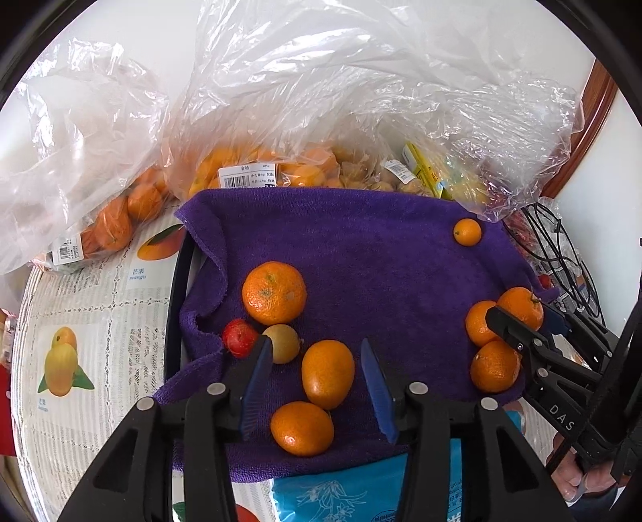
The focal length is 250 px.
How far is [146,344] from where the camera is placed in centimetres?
14.6

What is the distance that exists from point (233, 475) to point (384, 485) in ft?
0.234

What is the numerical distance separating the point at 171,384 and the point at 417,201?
0.257 m

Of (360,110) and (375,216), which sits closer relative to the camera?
(360,110)

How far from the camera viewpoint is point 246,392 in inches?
2.90

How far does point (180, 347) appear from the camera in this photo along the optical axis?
130mm

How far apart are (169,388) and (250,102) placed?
0.602 ft

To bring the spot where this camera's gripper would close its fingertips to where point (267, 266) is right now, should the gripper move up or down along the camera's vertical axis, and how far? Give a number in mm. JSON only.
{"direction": "up", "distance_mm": 43}

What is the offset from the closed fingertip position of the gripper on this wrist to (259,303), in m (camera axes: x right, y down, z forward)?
(-0.035, -0.020, 0.018)

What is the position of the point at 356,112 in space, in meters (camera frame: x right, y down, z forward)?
(0.032, -0.132, 0.163)

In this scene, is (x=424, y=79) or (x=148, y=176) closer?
(x=424, y=79)

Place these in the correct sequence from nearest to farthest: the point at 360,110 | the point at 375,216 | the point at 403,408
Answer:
1. the point at 403,408
2. the point at 360,110
3. the point at 375,216

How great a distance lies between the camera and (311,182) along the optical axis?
0.211m

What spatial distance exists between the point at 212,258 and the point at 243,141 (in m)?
0.101

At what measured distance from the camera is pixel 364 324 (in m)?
0.180

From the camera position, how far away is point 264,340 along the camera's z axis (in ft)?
0.339

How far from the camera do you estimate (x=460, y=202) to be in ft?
0.723

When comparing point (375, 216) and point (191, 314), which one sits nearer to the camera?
point (191, 314)

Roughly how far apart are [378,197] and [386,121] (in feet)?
0.246

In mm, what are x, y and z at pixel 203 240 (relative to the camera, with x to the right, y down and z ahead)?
(-85, -29, 171)

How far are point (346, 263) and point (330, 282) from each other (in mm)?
25

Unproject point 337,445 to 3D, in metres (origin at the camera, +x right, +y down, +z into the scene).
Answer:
(0.012, 0.095, 0.117)

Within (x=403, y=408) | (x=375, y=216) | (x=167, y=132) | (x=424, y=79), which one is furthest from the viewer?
(x=375, y=216)

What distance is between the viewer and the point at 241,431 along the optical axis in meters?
0.064

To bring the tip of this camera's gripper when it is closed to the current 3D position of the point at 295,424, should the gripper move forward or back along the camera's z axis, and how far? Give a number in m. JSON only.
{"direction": "back", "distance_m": 0.021}

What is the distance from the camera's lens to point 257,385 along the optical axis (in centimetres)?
8.3

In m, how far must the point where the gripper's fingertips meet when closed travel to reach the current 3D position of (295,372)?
0.038
